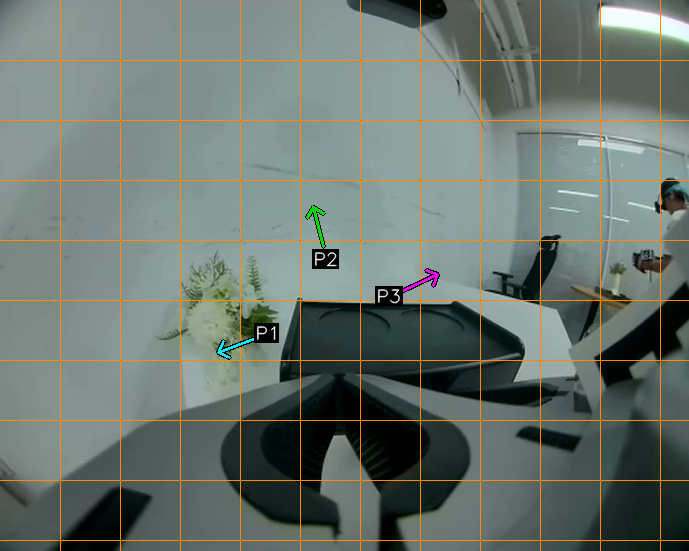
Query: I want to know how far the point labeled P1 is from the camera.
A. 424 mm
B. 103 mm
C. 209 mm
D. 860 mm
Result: C
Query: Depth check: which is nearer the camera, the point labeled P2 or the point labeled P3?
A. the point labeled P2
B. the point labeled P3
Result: A
